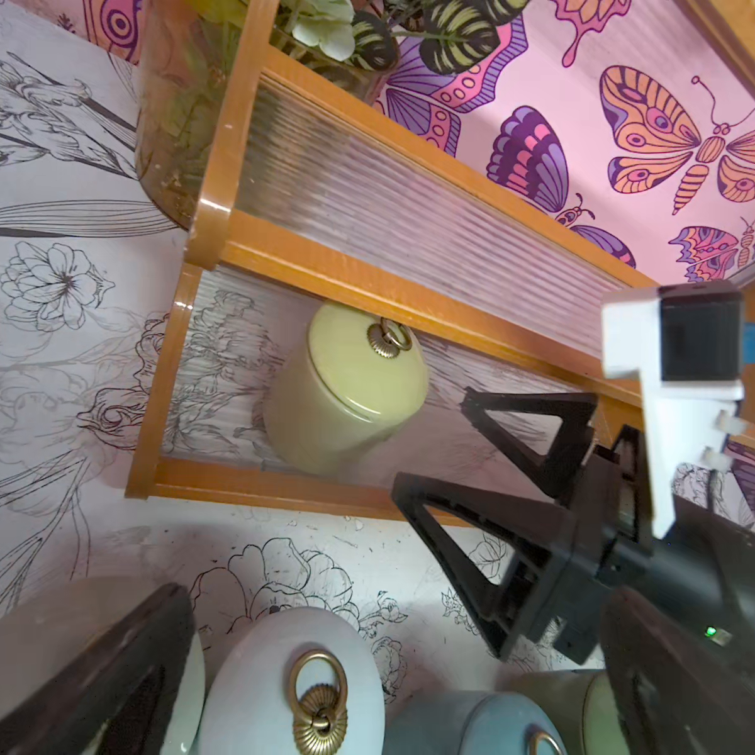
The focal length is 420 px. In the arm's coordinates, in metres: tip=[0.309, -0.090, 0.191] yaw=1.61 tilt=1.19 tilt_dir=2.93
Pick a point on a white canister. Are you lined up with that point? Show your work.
White canister: pixel (295, 687)
Going straight down, the gripper lands at: (264, 653)
Error right in the image ≈ 0.011 m
Error up in the image ≈ -0.010 m
Image right, in the arm's axes = (cos(yaw), sin(yaw)) = (cos(1.61), sin(1.61)) = (-0.039, 0.999)
Image up, in the arm's axes = (-sin(yaw), cos(yaw)) = (-0.999, -0.039)
Move = error right × image right + error up × image up = 0.011 × (-0.039, 0.999) + (-0.010) × (-0.999, -0.039) = (0.010, 0.011) m
New position = tip + move = (0.309, -0.090) + (0.010, 0.011) = (0.319, -0.079) m
Length of the move = √(0.010² + 0.011²) = 0.015 m
Lined up (within 0.02 m)? 0.015 < 0.02, so yes
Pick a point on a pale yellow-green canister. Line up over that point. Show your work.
Pale yellow-green canister: pixel (350, 386)
Going straight down, the gripper lands at: (264, 653)
Error right in the image ≈ 0.016 m
Error up in the image ≈ 0.109 m
Image right, in the arm's axes = (cos(yaw), sin(yaw)) = (cos(1.61), sin(1.61)) = (-0.039, 0.999)
Image up, in the arm's axes = (-sin(yaw), cos(yaw)) = (-0.999, -0.039)
Move = error right × image right + error up × image up = 0.016 × (-0.039, 0.999) + 0.109 × (-0.999, -0.039) = (-0.110, 0.012) m
New position = tip + move = (0.309, -0.090) + (-0.110, 0.012) = (0.199, -0.078) m
Length of the move = √((-0.110)² + 0.012²) = 0.111 m
Lined up already (within 0.02 m)? 0.111 ≥ 0.02, so no
